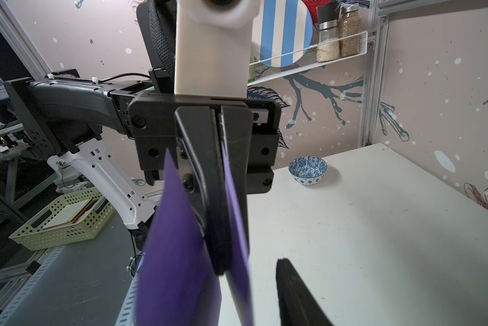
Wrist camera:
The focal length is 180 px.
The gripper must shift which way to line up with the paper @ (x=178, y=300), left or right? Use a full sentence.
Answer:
For alignment with the paper @ (x=178, y=300), the direction of travel is left.
